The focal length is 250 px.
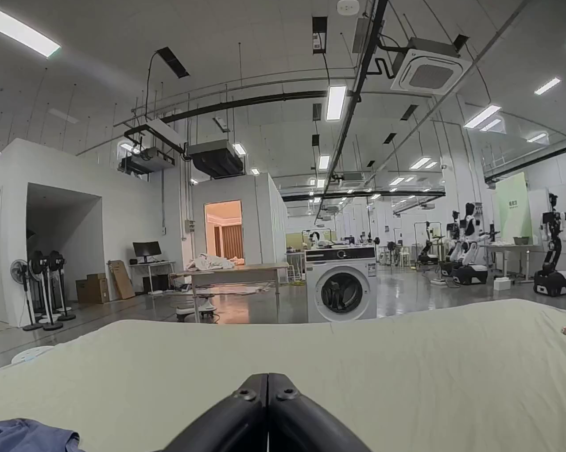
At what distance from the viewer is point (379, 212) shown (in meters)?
7.979

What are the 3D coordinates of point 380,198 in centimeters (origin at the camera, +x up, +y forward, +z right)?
(97.7, 803.9, 325.0)

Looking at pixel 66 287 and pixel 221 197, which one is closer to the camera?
pixel 66 287

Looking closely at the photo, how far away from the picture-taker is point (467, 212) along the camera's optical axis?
415.6 centimetres

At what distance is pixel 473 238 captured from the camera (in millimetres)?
3996

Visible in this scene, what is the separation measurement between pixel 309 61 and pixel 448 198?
17.225ft

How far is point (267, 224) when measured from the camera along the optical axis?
23.192ft

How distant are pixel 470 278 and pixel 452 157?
154.89 inches

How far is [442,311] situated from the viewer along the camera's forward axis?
0.879 meters

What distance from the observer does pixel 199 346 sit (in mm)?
714

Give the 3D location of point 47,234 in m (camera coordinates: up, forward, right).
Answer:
(0.071, 4.574, -6.044)

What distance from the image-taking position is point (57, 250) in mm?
4526

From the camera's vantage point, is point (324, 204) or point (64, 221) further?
point (324, 204)

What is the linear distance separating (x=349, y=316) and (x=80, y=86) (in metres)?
7.390

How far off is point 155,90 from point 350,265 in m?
6.594

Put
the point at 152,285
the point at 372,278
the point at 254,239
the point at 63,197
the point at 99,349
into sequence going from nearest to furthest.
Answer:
the point at 99,349, the point at 372,278, the point at 63,197, the point at 152,285, the point at 254,239

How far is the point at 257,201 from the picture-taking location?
7162mm

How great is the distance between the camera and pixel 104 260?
444.7cm

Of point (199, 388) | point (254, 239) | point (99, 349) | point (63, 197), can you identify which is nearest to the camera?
point (199, 388)

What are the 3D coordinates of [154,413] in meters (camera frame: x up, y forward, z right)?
(-0.346, 0.337, -0.242)

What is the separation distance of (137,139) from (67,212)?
8.458 feet

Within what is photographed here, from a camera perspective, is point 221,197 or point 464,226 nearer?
point 464,226

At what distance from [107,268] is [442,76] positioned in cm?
709.2
